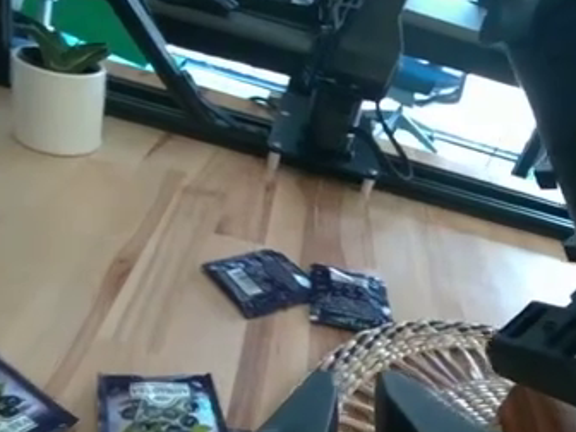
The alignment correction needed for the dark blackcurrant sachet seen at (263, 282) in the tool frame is 47 mm left and 79 mm down.
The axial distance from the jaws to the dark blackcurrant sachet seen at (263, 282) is 301 mm.
